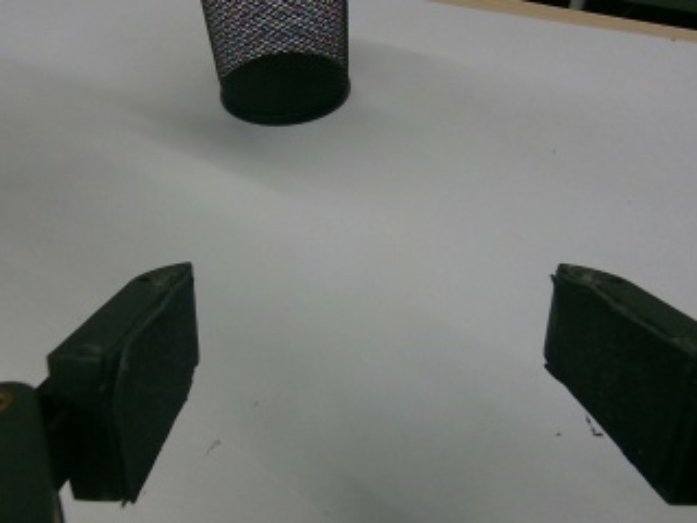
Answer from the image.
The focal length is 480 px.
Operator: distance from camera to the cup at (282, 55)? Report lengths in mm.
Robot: 251 mm
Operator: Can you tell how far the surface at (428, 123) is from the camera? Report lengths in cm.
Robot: 27.6 cm
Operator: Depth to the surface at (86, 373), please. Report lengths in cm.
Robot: 6.0 cm
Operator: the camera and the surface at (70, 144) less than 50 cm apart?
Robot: yes
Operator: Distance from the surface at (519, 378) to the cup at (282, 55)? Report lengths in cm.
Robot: 19.6 cm
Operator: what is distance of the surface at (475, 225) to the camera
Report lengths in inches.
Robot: 8.7 in
